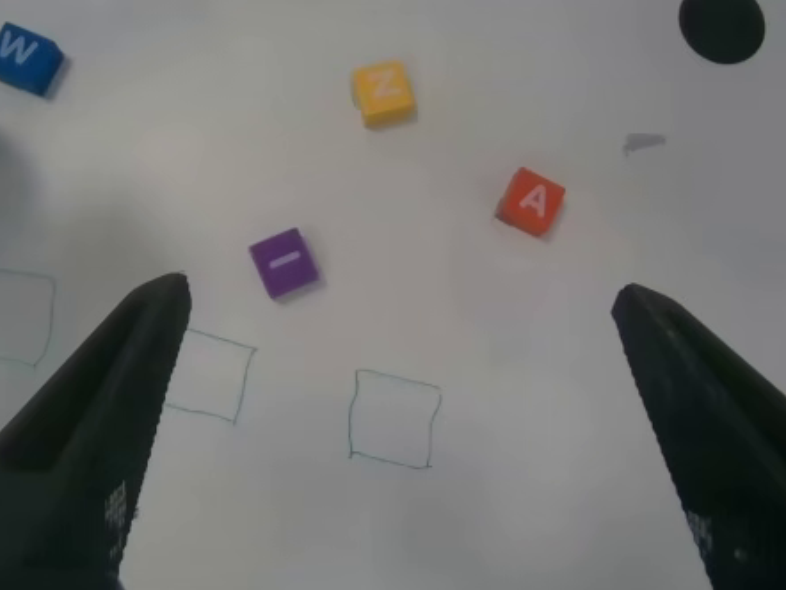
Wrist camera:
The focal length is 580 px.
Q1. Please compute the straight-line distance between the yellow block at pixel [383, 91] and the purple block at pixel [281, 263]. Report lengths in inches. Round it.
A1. I'd say 5 in.

